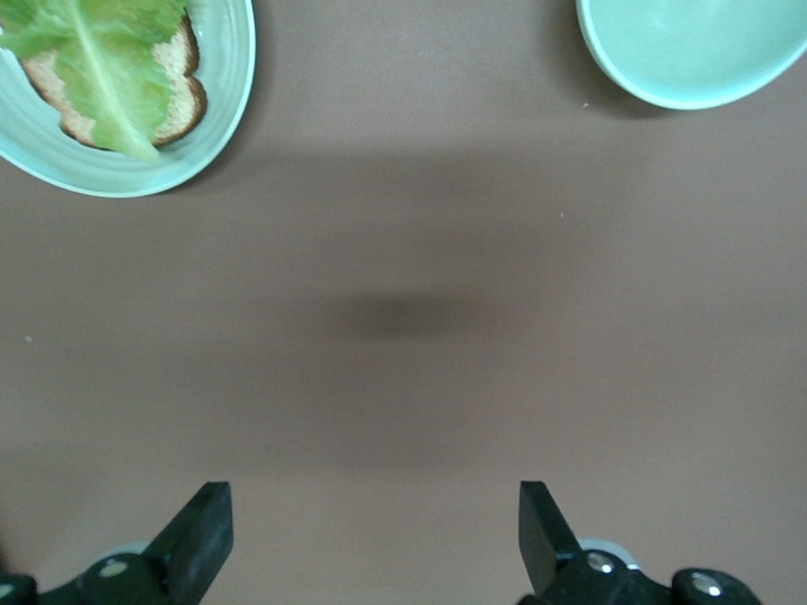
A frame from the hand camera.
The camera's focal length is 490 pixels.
For the blue plate @ (x=34, y=144), what's the left/right correction for the gripper?
22.9 cm to the left
Is the blue plate @ (x=34, y=144) higher or lower than the gripper's aim point in the wrist camera, and by what distance?
15.4 cm up
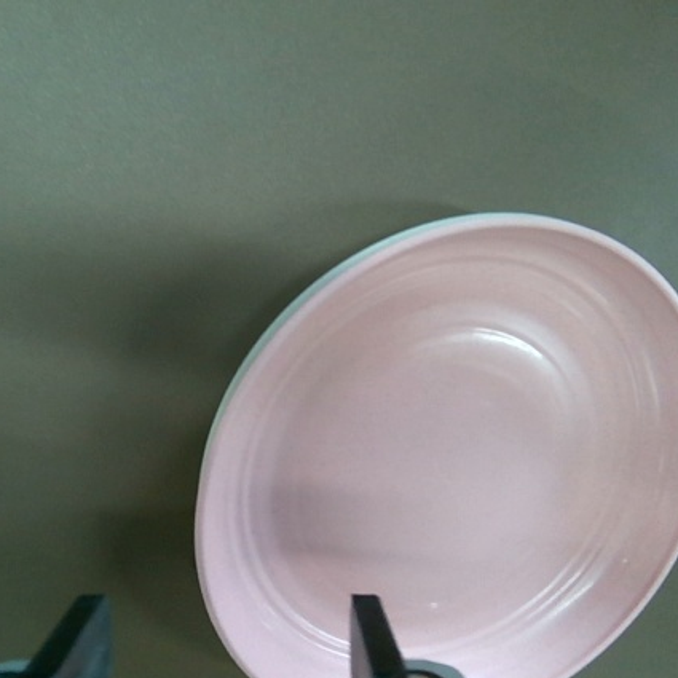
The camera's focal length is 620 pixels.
For the pink plate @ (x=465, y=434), what's the left/right correction for the gripper?
8.4 cm to the right
Is the pink plate higher or lower than the gripper's aim point in the wrist camera, and by what distance?
4.0 cm up
